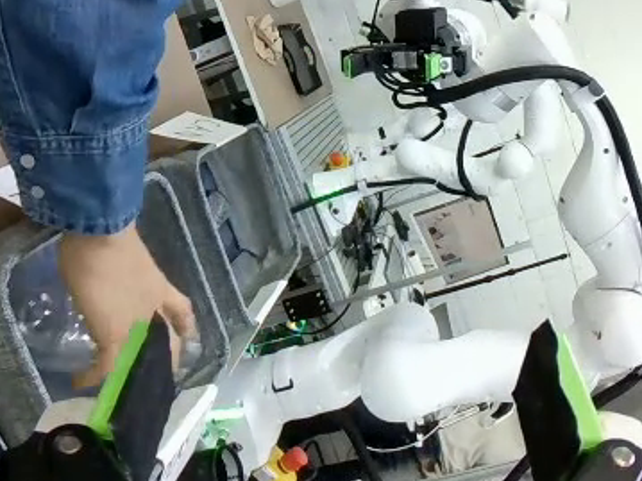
Question: I want to know how far the point at (340,279) is from the camera. Use cm.
Answer: 223.2

Question: Which of the point at (215,244) or the point at (245,245) is the shorter distance from the camera?
Answer: point at (215,244)

Question: Need the farther of the point at (40,385) and the point at (428,345) from the camera.
Answer: point at (428,345)

Question: Which one is closer up, the point at (15,430) or the point at (274,412)?
Answer: point at (15,430)

